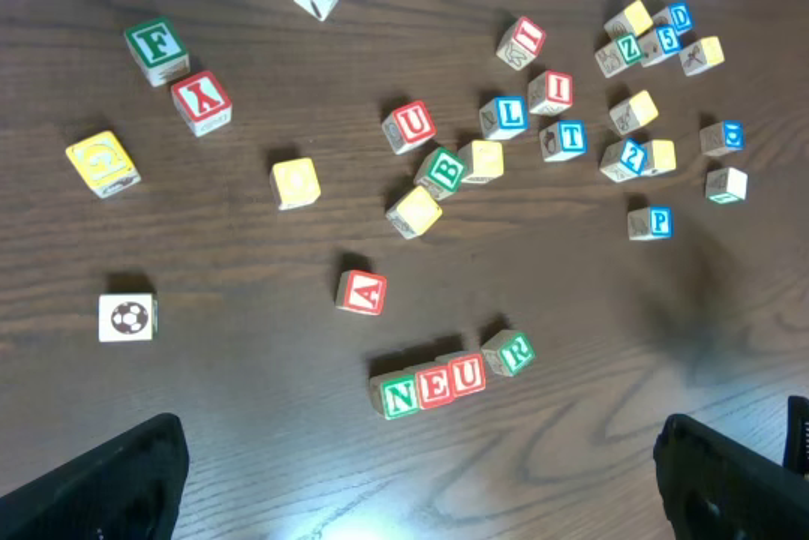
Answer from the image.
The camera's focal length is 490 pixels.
Tell me if the red-lettered cube at (361,291) would slide into a 8 centimeters opening without touching the sides. True or false? -> true
How wide is the yellow cube at (295,185), for grasping purposes in centimetres? -> 3.3
Distance between the red-lettered cube at (361,291) and the yellow cube at (295,185) please
[centimetres] -> 9.3
What's the camera's distance to the red-lettered cube at (361,291) in centimetres? -> 37.4
how far away is the yellow cube at (295,185) from the camera in this shot
[centimetres] -> 36.1
